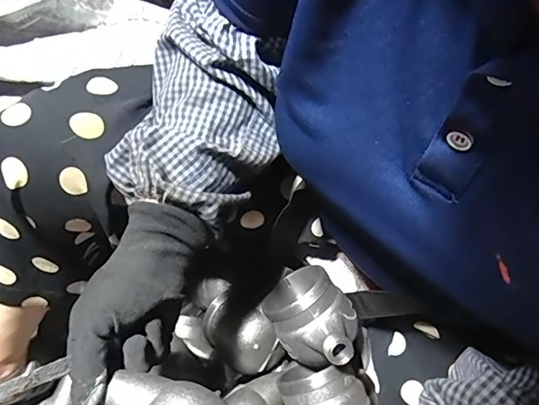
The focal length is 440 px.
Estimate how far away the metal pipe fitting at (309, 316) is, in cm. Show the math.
Endpoints: (279, 280), (348, 362)
Actual size: about 10.9 cm
Apparent size = sqrt((348 - 279)^2 + (362 - 280)^2) = 107 px
Distance from the camera = focal length * actual size / apparent size = 440 * 10.9 / 107 = 44.8 cm
